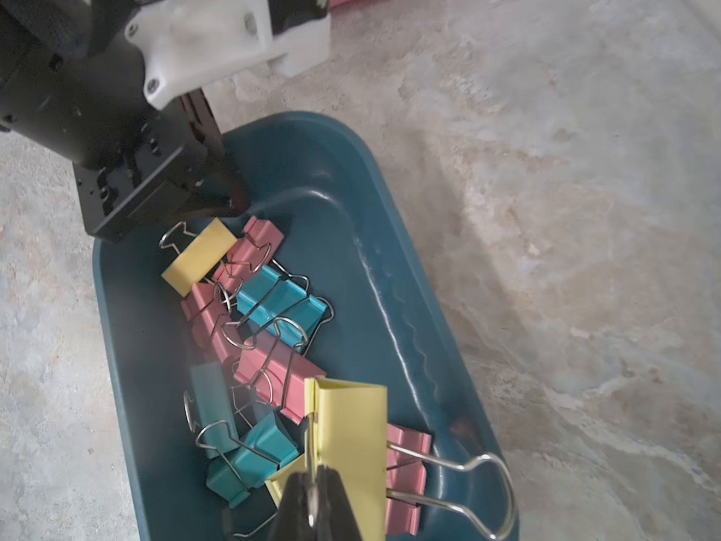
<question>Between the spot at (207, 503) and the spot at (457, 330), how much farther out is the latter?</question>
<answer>About 0.044 meters</answer>
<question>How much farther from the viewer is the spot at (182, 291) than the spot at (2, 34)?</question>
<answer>About 0.133 meters</answer>
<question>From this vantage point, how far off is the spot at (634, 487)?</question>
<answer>About 0.224 meters</answer>
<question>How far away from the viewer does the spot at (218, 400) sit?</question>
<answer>About 0.223 meters</answer>
